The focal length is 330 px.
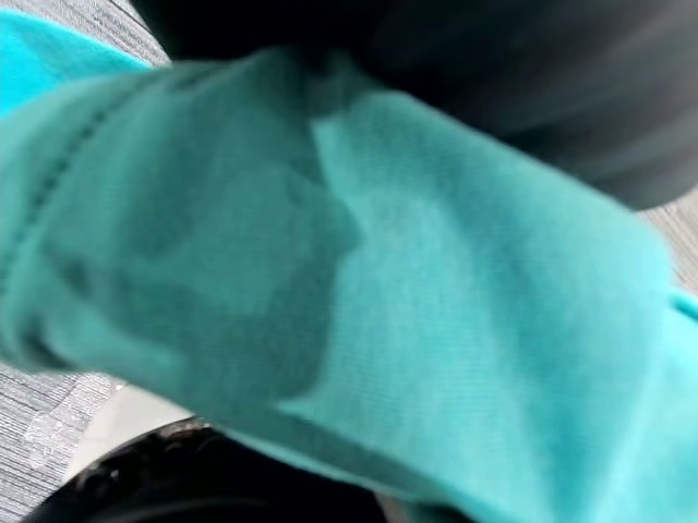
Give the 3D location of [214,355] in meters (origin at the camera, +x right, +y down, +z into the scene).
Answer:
(-0.024, 0.014, 0.055)

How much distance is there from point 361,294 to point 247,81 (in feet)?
0.138

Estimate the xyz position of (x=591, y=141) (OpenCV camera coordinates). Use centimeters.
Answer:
(4.5, -2.5, 6.4)

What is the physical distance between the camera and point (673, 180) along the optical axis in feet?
0.246

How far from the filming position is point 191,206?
57 mm

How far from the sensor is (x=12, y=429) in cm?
51.6

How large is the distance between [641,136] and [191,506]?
13.5 cm

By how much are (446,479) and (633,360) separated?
0.117 ft

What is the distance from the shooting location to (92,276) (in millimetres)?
55

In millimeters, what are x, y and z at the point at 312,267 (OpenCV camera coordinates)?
(-8, -1, 56)

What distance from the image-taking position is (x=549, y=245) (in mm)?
53

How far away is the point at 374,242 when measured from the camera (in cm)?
5.6

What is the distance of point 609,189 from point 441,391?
6.2 cm

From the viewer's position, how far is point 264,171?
57mm

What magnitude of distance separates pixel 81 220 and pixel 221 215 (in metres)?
0.023

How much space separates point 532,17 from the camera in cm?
5.0

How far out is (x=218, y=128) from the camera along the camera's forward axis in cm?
5.7

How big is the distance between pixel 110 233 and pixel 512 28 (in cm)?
7.0
